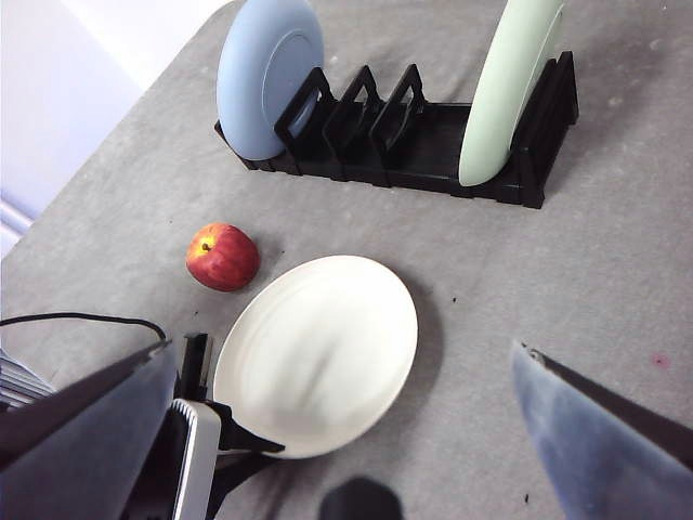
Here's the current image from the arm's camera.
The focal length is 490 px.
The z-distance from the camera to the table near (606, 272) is 390 mm.
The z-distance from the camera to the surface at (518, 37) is 318 mm.
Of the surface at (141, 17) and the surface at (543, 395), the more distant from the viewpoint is the surface at (141, 17).
